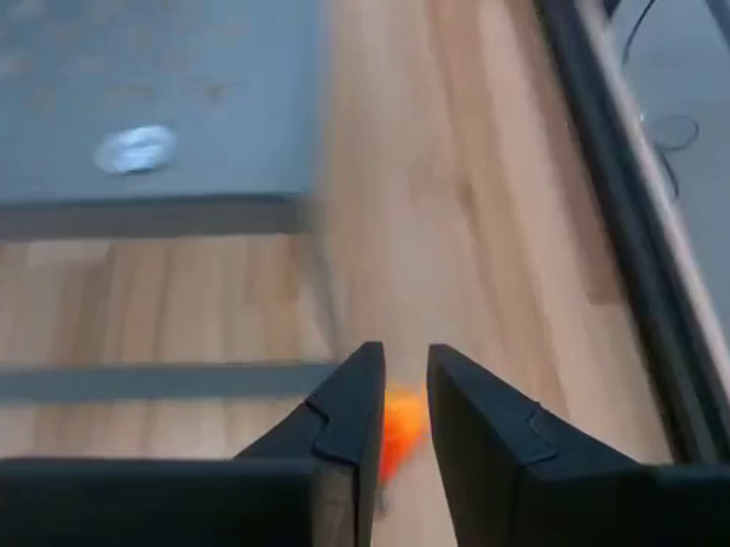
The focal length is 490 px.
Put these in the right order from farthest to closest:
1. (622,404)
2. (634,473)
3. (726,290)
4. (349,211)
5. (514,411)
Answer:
(726,290) > (349,211) > (622,404) > (514,411) > (634,473)

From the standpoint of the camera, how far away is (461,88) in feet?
0.94

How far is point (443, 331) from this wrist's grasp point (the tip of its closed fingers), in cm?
12.2

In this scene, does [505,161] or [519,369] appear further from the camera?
[505,161]

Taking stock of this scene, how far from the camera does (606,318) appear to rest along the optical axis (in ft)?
0.75

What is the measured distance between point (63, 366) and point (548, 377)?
8.66 inches

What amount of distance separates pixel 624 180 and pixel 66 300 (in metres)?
0.28

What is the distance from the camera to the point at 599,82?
10.44 inches

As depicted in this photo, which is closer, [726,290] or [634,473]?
[634,473]

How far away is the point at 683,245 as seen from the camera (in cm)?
22.5

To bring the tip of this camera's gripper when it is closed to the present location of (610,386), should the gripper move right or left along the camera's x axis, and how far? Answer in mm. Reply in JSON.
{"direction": "right", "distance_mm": 98}

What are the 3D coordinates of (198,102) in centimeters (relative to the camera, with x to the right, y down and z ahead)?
(-2.9, -3.0, 8.6)

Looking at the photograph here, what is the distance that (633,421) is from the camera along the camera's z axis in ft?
0.69

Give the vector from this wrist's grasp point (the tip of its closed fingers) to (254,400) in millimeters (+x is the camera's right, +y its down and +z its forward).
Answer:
(-60, 37, 108)

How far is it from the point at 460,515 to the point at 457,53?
0.921 feet

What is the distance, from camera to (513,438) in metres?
0.06

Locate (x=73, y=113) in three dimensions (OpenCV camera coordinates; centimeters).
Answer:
(-5.1, -2.8, 8.7)

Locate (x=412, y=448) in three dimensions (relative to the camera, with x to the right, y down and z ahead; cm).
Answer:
(2.0, 7.4, 20.6)

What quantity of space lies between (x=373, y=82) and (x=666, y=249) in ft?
0.59

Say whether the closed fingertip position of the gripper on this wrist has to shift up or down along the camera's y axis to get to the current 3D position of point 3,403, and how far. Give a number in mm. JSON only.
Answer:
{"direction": "down", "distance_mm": 39}

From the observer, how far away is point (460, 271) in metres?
0.24

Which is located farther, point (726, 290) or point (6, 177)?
point (726, 290)

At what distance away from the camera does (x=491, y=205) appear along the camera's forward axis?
0.836 ft

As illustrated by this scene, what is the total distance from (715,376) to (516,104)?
17.2cm

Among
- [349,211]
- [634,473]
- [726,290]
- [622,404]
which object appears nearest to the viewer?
[634,473]

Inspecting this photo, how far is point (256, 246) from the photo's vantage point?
248 mm

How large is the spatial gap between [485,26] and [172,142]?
0.925 ft
